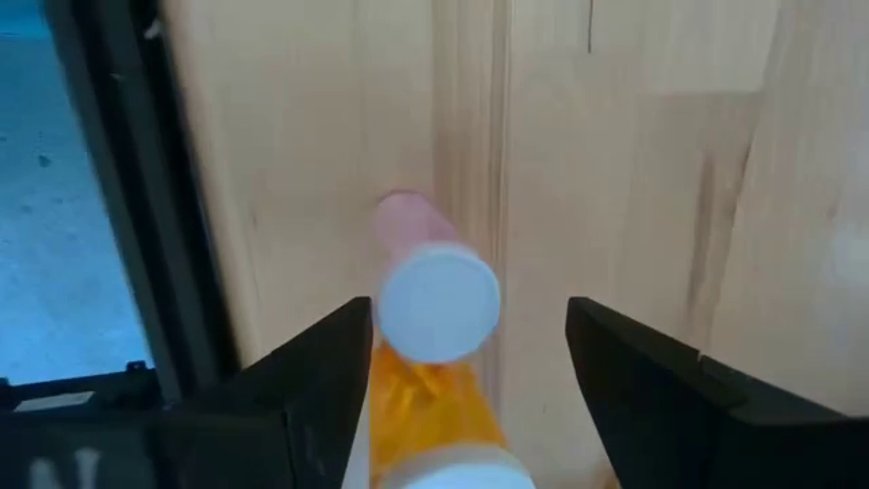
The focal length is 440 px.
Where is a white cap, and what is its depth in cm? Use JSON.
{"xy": [439, 304], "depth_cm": 9.2}
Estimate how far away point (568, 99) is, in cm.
14.7
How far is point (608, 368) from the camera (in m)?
0.087
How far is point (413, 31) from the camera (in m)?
0.133
